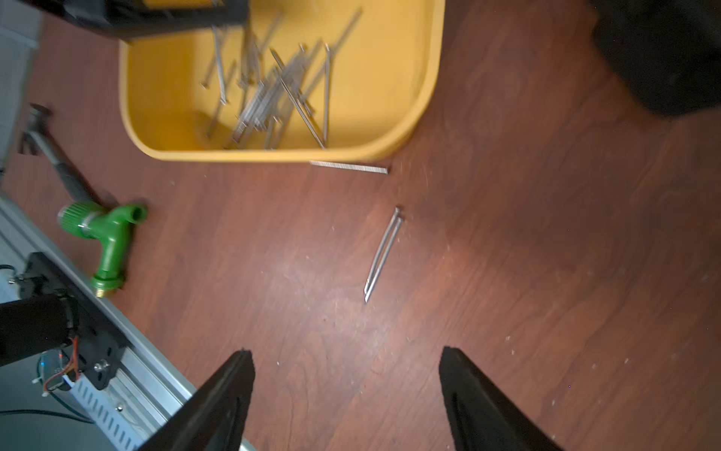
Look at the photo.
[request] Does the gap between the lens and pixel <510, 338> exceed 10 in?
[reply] no
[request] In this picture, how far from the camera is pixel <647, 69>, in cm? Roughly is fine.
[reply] The camera is 14 cm from pixel <647, 69>.
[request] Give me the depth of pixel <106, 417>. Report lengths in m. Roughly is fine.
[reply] 0.31 m, roughly.
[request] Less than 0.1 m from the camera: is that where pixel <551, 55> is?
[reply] no
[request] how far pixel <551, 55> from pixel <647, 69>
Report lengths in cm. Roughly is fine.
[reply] Looks like 5 cm.
